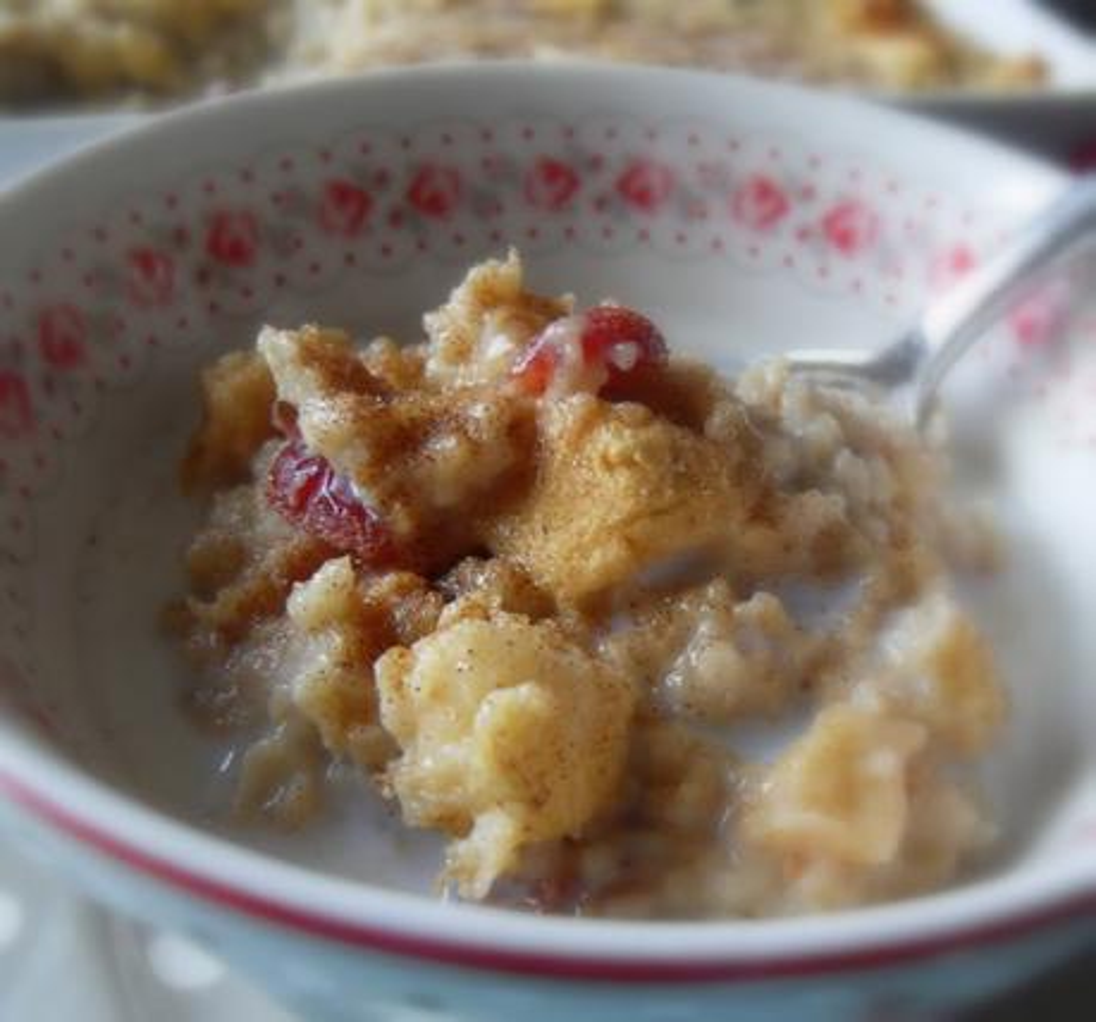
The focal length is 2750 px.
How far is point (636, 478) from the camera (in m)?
0.264
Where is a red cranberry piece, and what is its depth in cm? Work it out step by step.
Pixel: (598, 349)
Endpoints: (514, 366), (665, 340)
Apparent size = √((665 - 514)² + (366 - 340)²) = 153 px
Actual size ≈ 1.5 cm
Depth = focal length · actual size / apparent size = 2750 · 1.5 / 153 = 27.0 cm
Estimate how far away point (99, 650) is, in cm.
28.1
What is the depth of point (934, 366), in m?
0.320
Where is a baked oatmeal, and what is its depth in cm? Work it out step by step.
Pixel: (590, 612)
Endpoints: (189, 476), (992, 741)
Apparent size = √((992 - 189)² + (741 - 476)²) = 846 px
Actual size ≈ 8.2 cm
Depth = focal length · actual size / apparent size = 2750 · 8.2 / 846 = 26.7 cm
